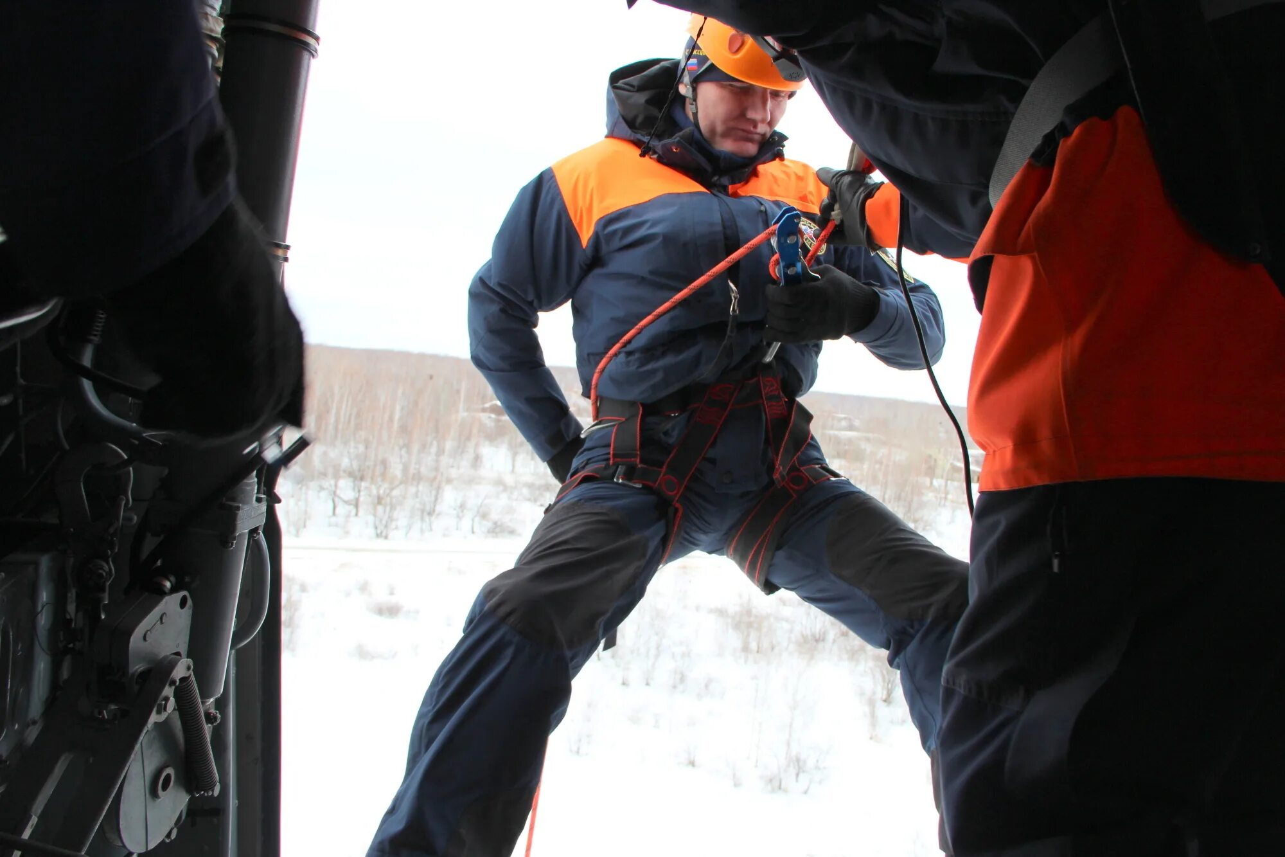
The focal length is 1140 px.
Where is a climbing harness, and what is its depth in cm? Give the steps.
Location: (713, 418)
Opposite edges: (662, 560), (782, 210)
Apparent size = sqrt((782 - 662)^2 + (560 - 210)^2) = 370 px
Real size ≈ 68.5 cm
Depth = focal length * real size / apparent size = 1140 * 68.5 / 370 = 211.1 cm
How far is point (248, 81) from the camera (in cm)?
140.4
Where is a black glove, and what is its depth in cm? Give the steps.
Location: (214, 333)
Opposite edges: (204, 233), (227, 434)
Apparent size = sqrt((227 - 204)^2 + (434 - 233)^2) = 202 px
Real size ≈ 18.4 cm
Depth = focal length * real size / apparent size = 1140 * 18.4 / 202 = 103.8 cm
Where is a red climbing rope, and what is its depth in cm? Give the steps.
Location: (686, 295)
Opposite edges: (588, 385), (833, 223)
Apparent size = sqrt((833 - 588)^2 + (385 - 223)^2) = 294 px
Real size ≈ 52.9 cm
Depth = focal length * real size / apparent size = 1140 * 52.9 / 294 = 205.1 cm
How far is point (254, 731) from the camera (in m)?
1.597
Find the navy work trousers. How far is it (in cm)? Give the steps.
Location: (595, 598)
Opposite edges: (410, 742), (908, 526)
Apparent size = sqrt((908 - 410)^2 + (742 - 526)^2) = 543 px
Real size ≈ 86.7 cm
Depth = focal length * real size / apparent size = 1140 * 86.7 / 543 = 182.0 cm
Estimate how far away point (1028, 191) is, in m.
1.147
